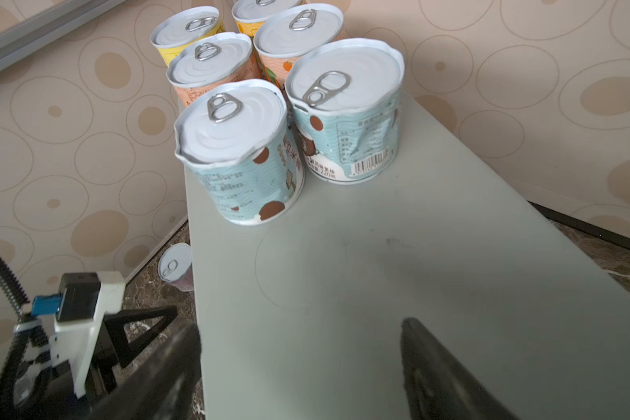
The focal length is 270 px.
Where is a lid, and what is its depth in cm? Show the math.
Position in the image: (301, 28)
Edge pixels: (255, 47), (342, 13)
Size in the image = √((342 - 255)² + (47 - 13)²) = 93 px
Physical size ≈ 7.5 cm
Distance = focal length × physical size / size in the image = 270 × 7.5 / 93 = 21.8 cm
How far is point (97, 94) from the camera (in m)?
0.478
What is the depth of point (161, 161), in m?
0.621
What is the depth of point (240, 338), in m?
0.149
